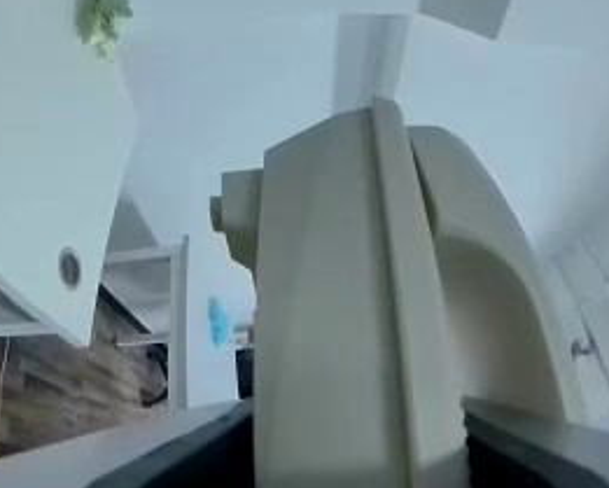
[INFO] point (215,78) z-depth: 37.9 inches.
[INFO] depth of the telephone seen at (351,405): 3.2 inches.
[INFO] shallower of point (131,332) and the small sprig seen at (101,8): The small sprig seen at (101,8).
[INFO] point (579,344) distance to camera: 73.6 inches.
